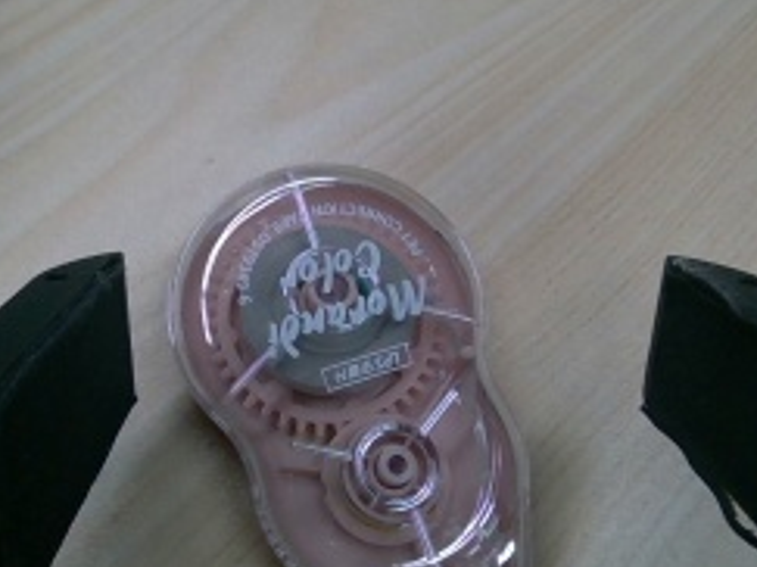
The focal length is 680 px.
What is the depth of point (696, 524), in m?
0.109
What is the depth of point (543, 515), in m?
0.108
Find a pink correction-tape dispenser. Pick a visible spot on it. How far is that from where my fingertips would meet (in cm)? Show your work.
Where the fingertips would meet: pixel (388, 303), depth ≈ 11.4 cm
Pink correction-tape dispenser: pixel (322, 294), depth ≈ 10.6 cm
Forward = object depth - fingertip depth = 10.6 - 11.4 = -0.8 cm
Right of the fingertips ≈ -1.1 cm
Down from the fingertips ≈ -0.2 cm
Total distance = √(forward² + right² + down²) = √((-0.8)² + (-1.1)² + (-0.2)²) = 1.4 cm
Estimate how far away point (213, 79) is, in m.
0.146
